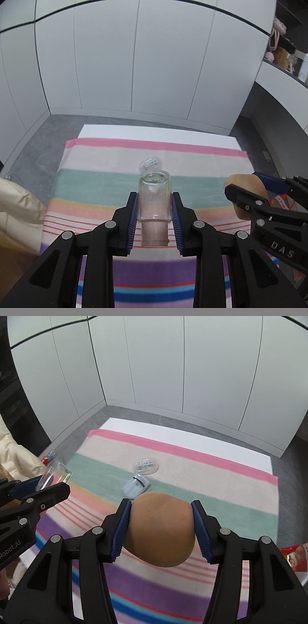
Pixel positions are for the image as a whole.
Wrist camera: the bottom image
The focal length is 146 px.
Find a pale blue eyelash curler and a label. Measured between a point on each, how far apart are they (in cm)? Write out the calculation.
Pale blue eyelash curler: at (135, 487), depth ~ 29.5 cm
Label: at (145, 463), depth ~ 34.6 cm
Offset across the image ~ 5.3 cm
Depth offset = 34.6 - 29.5 = 5.1 cm
Total distance = sqrt(offset across the image**2 + depth offset**2) = sqrt(5.3**2 + 5.1**2) = 7.4 cm
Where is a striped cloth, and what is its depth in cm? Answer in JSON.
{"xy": [229, 486], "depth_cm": 29.6}
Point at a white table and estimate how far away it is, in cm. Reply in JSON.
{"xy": [182, 434], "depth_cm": 40.5}
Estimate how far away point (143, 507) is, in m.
0.110
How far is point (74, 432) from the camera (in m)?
1.221
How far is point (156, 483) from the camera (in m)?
0.313
